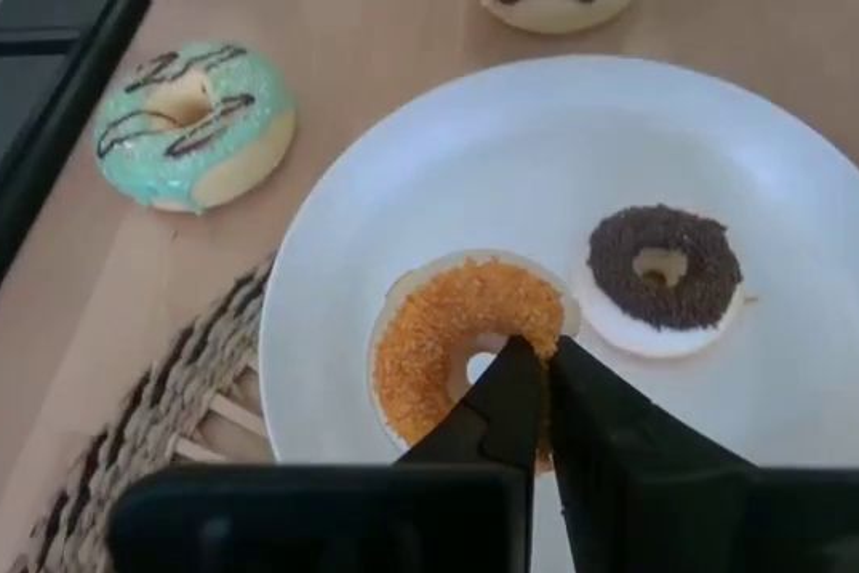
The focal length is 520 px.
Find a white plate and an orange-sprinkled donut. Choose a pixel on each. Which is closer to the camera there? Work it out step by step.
White plate: at (810, 399), depth ≈ 15.0 cm
Orange-sprinkled donut: at (442, 346), depth ≈ 10.4 cm
Compare the depths: 10.4 < 15.0
Closer to the camera: orange-sprinkled donut
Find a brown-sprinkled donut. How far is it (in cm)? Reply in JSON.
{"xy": [663, 276], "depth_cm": 15.5}
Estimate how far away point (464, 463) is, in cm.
6.0
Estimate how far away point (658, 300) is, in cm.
15.1
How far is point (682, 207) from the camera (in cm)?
18.2
